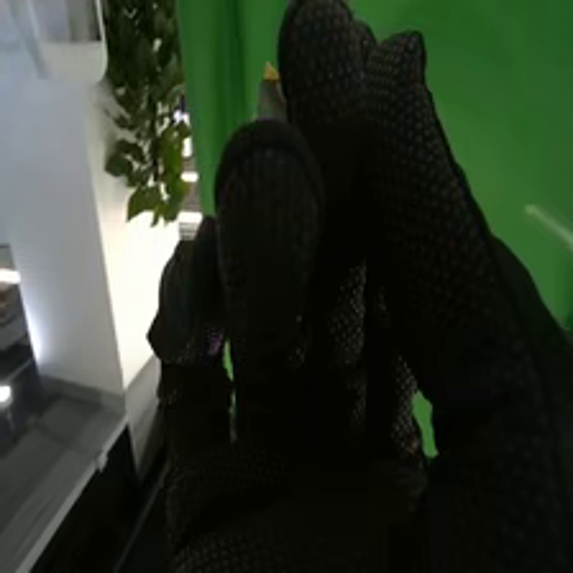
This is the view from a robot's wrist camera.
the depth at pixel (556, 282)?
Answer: 102 centimeters
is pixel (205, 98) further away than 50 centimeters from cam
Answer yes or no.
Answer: yes
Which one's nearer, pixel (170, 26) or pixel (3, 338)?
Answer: pixel (170, 26)
